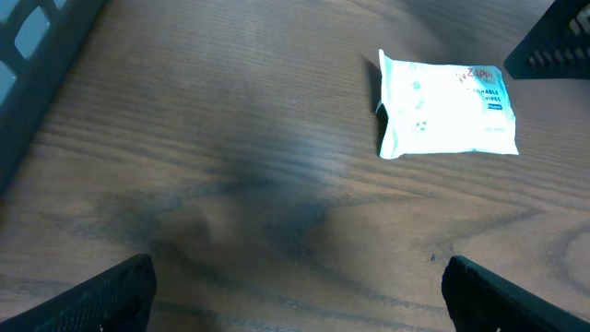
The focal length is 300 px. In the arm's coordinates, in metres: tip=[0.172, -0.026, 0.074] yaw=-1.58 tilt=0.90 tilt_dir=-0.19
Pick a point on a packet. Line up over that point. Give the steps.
Packet: at (445, 101)
Where the gripper would land: (260, 285)
Error right in the picture: about 0.117 m
Error up in the picture: about 0.120 m
Picture right, in the arm's axes = (cos(yaw), sin(yaw)) = (cos(-1.58), sin(-1.58)) = (-0.009, -1.000)
Picture up, in the arm's axes = (-sin(yaw), cos(yaw)) = (1.000, -0.009)
Move = error right * picture right + error up * picture up = 0.117 * (-0.009, -1.000) + 0.120 * (1.000, -0.009) = (0.119, -0.118) m
New position = tip + move = (0.172, -0.026) + (0.119, -0.118) = (0.291, -0.144) m
Distance to move = sqrt(0.119^2 + (-0.118)^2) = 0.168 m
Lined up before moving (within 0.02 m)? 0.168 >= 0.02, so no
